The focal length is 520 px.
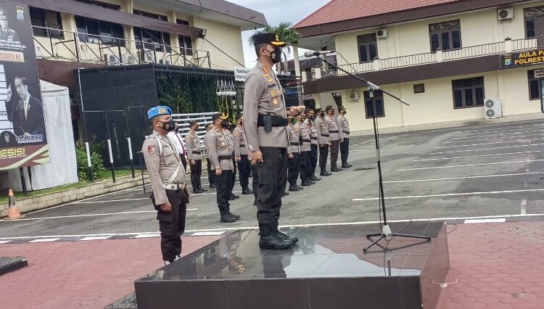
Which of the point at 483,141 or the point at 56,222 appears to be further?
the point at 483,141

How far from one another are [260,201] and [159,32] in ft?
74.6

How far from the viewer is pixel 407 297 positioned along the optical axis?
12.0 ft

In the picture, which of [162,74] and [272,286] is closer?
[272,286]

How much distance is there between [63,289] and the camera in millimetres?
6152

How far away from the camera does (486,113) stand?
29.4m

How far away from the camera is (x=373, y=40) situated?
32188 millimetres

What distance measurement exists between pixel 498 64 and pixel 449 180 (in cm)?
2047

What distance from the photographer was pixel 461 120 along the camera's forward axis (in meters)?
30.8

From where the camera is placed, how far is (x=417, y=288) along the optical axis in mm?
3637

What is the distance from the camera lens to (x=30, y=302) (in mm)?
5766

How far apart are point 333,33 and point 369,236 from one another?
28729mm

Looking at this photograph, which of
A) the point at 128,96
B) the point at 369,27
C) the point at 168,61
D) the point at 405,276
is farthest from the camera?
the point at 369,27

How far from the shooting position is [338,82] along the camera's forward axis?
31797 millimetres

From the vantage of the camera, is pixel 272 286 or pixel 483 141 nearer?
pixel 272 286

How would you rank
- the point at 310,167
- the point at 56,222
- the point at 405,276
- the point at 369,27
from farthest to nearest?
1. the point at 369,27
2. the point at 310,167
3. the point at 56,222
4. the point at 405,276

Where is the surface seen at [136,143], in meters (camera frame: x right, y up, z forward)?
(-4.83, 0.40, 18.48)

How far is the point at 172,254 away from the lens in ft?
19.1

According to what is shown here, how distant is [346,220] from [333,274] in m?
4.24

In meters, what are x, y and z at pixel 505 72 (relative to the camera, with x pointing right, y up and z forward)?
(13.25, 4.64, 29.58)

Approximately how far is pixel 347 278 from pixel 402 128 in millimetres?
28561

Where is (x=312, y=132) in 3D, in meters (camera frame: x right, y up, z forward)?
(1.11, 0.60, 14.08)

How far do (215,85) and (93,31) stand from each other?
5683 mm
